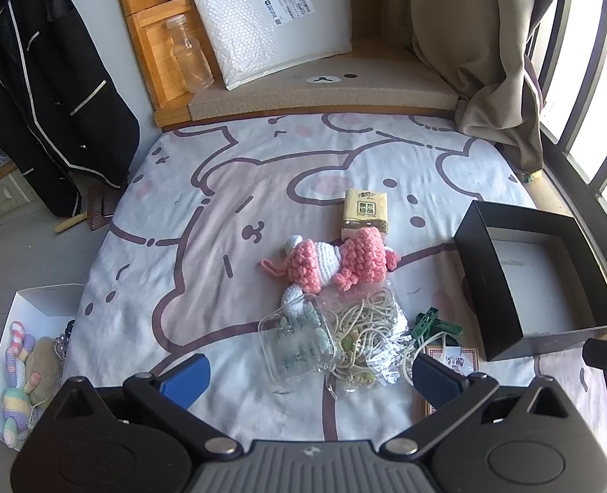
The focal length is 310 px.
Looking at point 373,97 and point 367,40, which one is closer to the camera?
point 373,97

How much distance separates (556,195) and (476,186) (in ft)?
0.997

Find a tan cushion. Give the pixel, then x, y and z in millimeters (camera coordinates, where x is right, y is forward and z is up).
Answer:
(353, 93), at (94, 543, 303)

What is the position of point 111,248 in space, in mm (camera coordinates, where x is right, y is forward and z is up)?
(-293, 404, 6)

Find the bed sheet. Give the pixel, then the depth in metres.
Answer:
(230, 216), 0.410 metres

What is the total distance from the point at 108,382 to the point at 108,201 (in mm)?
570

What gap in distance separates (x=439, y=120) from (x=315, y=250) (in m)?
0.471

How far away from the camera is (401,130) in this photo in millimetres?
542

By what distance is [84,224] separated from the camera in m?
0.692

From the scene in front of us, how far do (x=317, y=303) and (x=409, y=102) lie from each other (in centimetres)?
47.5

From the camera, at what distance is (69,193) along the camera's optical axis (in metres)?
0.658

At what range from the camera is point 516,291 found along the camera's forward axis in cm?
31.8

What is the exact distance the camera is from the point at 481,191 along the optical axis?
1.422 ft

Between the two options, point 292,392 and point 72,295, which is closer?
point 292,392

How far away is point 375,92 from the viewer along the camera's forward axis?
1.772 ft

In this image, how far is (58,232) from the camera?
67.9 cm

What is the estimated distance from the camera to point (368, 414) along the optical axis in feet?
0.809

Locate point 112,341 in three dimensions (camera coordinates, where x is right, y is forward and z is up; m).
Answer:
(-0.232, 0.305, -0.107)

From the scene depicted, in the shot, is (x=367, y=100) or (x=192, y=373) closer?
(x=192, y=373)
